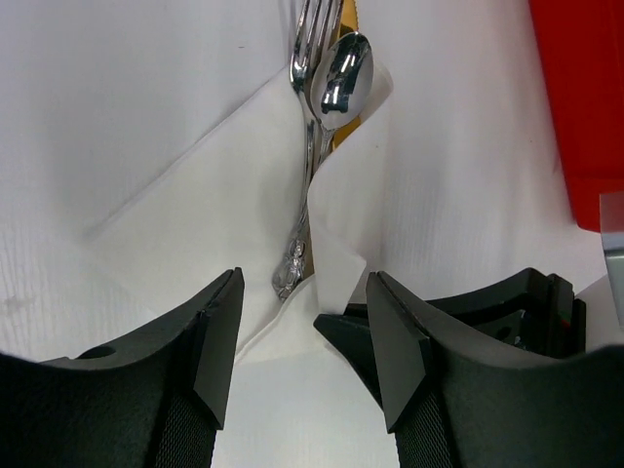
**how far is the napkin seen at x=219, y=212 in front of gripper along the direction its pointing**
2.9 in

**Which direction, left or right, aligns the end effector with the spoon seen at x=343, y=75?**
right

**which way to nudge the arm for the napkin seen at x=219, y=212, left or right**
left

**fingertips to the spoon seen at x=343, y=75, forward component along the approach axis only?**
4.8 in

